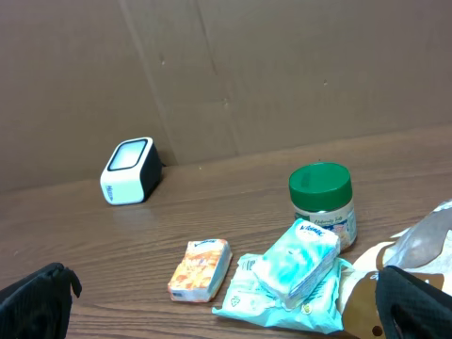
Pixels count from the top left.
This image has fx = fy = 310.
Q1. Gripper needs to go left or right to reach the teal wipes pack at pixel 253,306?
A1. right

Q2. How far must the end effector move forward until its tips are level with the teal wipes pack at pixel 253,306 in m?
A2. 0.131 m

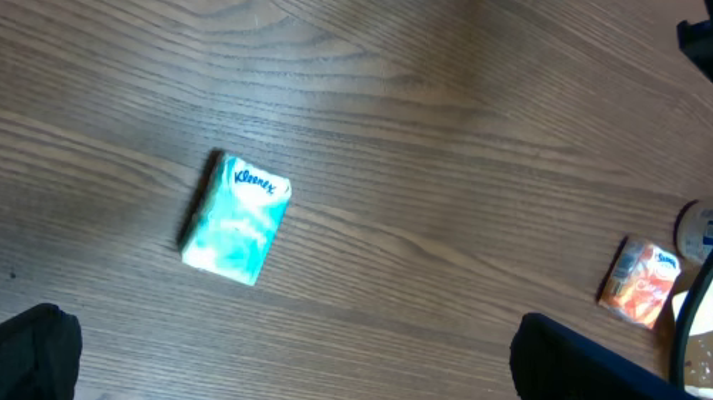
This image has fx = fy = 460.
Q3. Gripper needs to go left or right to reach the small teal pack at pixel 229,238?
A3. left

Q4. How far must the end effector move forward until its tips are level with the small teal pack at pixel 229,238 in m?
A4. 0.175 m

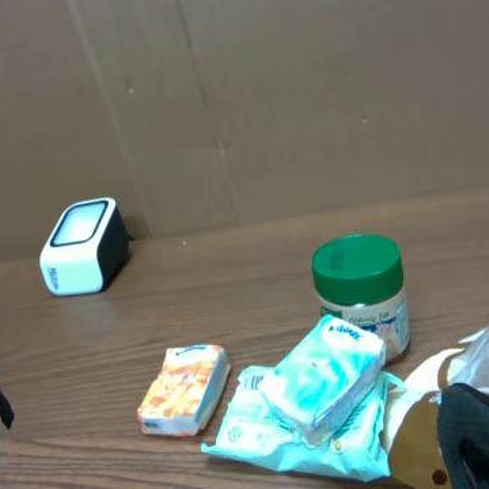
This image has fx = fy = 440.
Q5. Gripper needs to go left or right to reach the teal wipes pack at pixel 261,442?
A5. right

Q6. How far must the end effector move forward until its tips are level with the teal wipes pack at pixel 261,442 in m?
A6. 0.131 m

